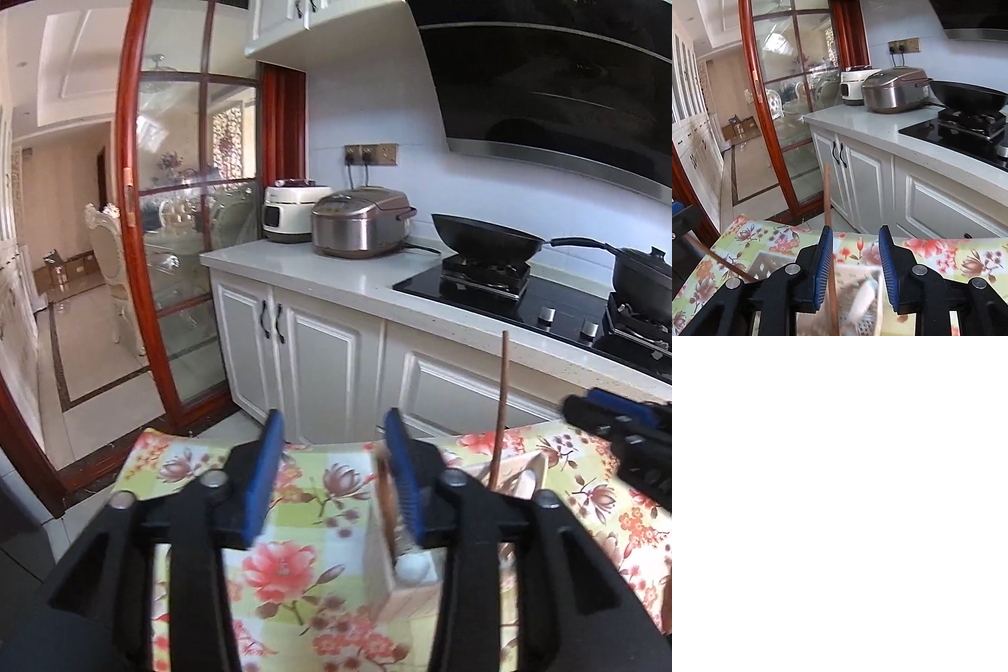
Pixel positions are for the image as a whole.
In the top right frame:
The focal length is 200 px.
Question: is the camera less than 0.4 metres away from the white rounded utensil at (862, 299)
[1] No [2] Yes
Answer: 2

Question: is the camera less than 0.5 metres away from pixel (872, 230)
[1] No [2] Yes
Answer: 1

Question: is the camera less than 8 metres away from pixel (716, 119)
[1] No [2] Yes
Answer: 2

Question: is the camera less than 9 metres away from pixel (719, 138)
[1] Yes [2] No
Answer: 1

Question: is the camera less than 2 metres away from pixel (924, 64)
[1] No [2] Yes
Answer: 2

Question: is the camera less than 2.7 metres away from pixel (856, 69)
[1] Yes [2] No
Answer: 1

